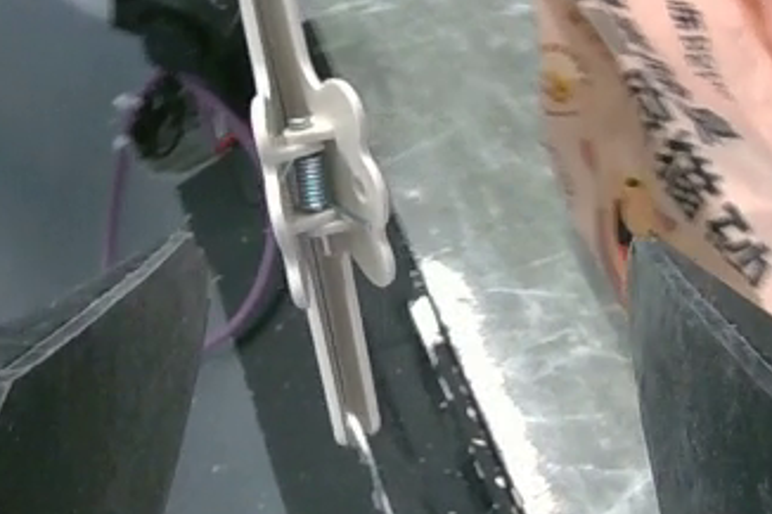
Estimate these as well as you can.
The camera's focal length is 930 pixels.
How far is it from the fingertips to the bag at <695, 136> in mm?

197 mm.

